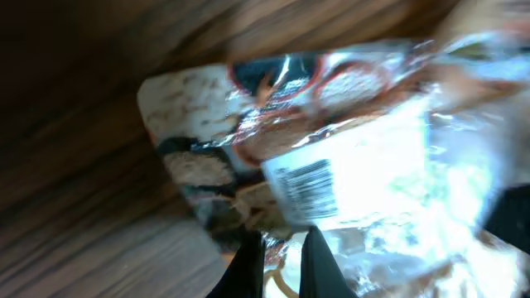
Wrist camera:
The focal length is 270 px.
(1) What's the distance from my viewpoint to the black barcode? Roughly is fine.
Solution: 8 cm.
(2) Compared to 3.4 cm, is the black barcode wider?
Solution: No.
